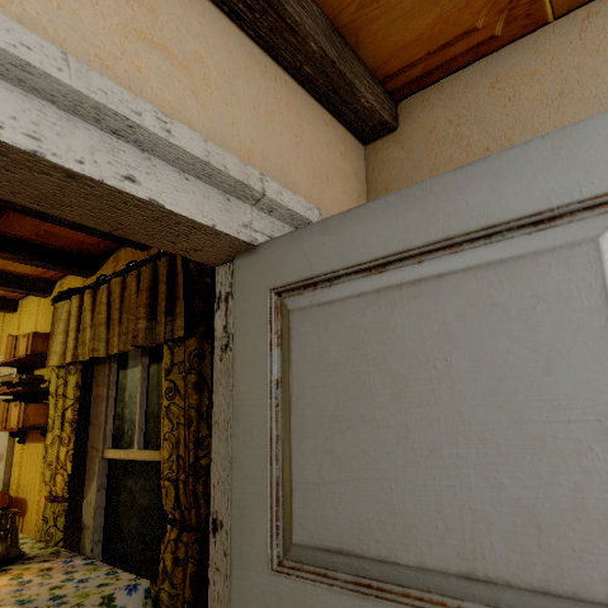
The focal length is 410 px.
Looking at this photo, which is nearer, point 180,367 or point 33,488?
point 180,367

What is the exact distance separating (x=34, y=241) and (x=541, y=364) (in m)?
3.41

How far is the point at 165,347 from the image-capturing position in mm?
2224

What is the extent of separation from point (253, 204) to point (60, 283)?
10.9 feet

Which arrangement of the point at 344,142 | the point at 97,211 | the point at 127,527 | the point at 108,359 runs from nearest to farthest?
the point at 97,211
the point at 344,142
the point at 127,527
the point at 108,359

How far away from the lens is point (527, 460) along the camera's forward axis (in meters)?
0.62

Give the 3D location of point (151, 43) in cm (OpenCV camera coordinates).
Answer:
(-35, -61, 105)

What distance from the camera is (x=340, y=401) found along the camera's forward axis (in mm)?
892

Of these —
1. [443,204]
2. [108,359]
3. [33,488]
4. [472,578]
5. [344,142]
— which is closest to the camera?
[472,578]

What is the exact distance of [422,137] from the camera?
164 cm

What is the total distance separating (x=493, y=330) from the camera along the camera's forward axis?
704mm

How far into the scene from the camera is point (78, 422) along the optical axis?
316 cm

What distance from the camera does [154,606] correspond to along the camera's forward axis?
1.99 meters

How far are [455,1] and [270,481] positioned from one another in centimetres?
156

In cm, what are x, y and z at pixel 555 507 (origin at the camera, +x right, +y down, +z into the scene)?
(40, 32, 58)

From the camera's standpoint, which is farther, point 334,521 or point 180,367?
point 180,367

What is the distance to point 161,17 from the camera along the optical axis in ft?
3.59

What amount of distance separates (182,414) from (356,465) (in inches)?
57.8

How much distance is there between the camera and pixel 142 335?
233 cm

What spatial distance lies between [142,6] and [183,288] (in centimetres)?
141

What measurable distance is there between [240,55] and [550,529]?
1.43 metres

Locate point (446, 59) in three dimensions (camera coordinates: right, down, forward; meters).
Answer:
(0.54, -0.91, 1.54)
